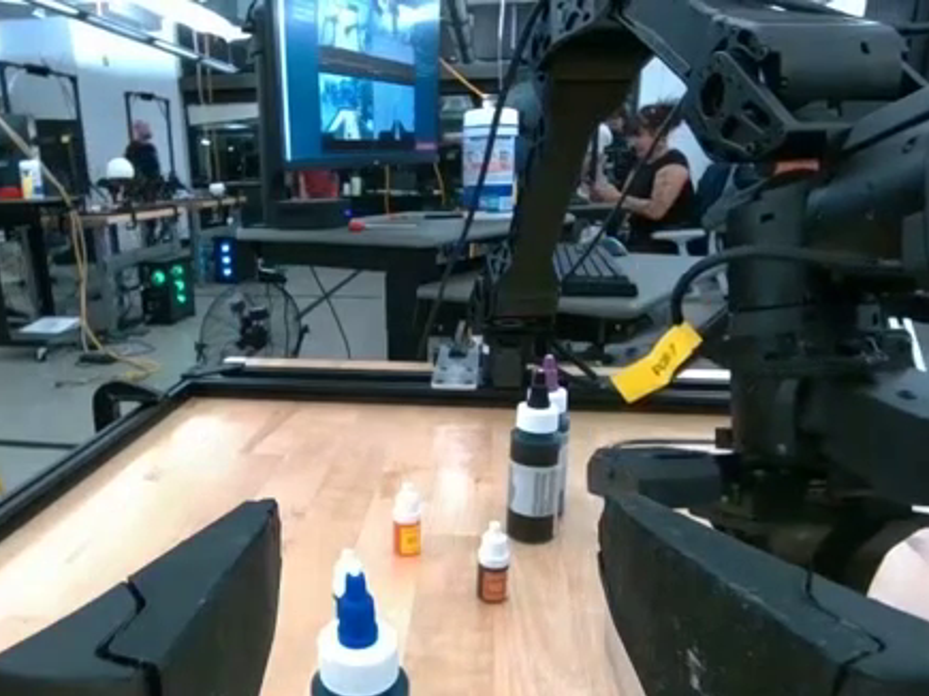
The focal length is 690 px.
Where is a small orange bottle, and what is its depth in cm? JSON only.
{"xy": [404, 502], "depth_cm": 47.0}
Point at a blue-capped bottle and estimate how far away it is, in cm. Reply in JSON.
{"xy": [361, 679], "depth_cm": 22.7}
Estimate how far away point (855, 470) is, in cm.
25.8
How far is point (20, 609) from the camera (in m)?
0.407
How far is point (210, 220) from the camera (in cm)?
519.2
